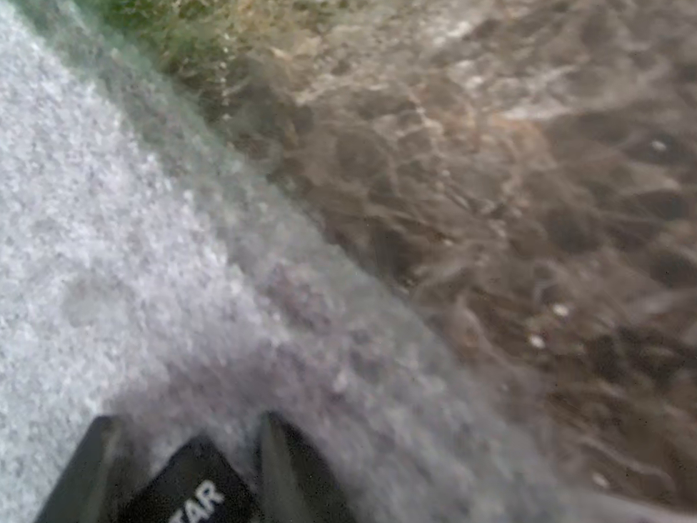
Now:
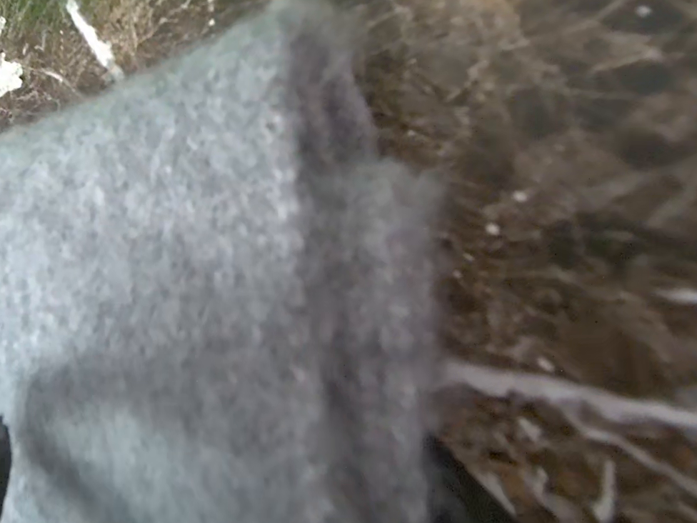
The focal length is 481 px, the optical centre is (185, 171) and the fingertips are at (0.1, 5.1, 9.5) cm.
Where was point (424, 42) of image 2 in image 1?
[456, 156]
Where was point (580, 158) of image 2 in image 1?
[615, 275]
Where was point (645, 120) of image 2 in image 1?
[671, 243]
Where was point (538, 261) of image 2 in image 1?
[584, 374]
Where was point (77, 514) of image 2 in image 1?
out of view
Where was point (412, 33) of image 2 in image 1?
[443, 146]
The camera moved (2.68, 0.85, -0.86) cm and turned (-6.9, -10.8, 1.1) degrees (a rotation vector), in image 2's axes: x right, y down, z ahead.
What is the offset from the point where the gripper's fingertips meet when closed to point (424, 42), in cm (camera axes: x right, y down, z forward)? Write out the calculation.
In image 1: (456, 156)
Lens distortion: small
With the camera's turn undone = (456, 156) rotated by (6.9, 10.8, -1.1) degrees = (595, 84)
Shift in x = 595 - 424 = 171 px
Pixels from centre = 595 - 185 = 410 px
Depth = (focal length × move right - pixels from centre × move ahead) / shift = (481 × 2.68 - 410 × (-0.86)) / 171 = (1289.08 - (-352.6)) / 171 = 1641.68 / 171 = 9.6 cm
Right of the camera ≈ 4.8 cm
Down from the camera ≈ -2.4 cm
From the fingertips = (right, down, depth) - fingertips = (4.8, -2.4, 9.6) - (0.1, 5.1, 9.5) = (4.7, -7.5, 0.1) cm
If I closed now, would that point be between the fingertips? no
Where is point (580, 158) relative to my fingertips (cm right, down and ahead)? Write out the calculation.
In image 1: (615, 275)
Lens distortion: small
With the camera's turn undone = (615, 275) rotated by (6.9, 10.8, -1.1) degrees = (803, 221)
Shift in x = 803 - 580 = 223 px
Pixels from centre = 803 - 185 = 618 px
Depth = (focal length × move right - pixels from centre × move ahead) / shift = (481 × 2.68 - 618 × (-0.86)) / 223 = (1289.08 - (-531.48)) / 223 = 1820.56 / 223 = 8.2 cm
Right of the camera = (x - centre x) × depth / focal length = (580 - 185) × 8.2 / 481 = 6.7 cm
Down from the camera = (y - centre y) × depth / focal length = (158 - 171) × 8.2 / 481 = -0.2 cm
From the fingertips = (right, down, depth) - fingertips = (6.7, -0.2, 8.2) - (0.1, 5.1, 9.5) = (6.6, -5.3, -1.3) cm
If I closed now, would that point be between the fingertips? no
